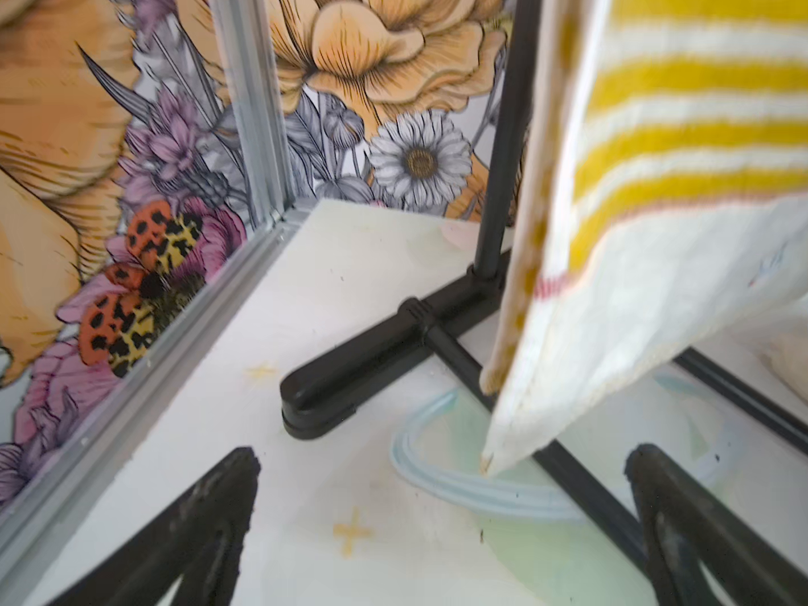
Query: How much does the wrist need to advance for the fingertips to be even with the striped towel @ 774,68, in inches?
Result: 2.3 inches
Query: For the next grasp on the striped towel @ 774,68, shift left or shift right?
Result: right
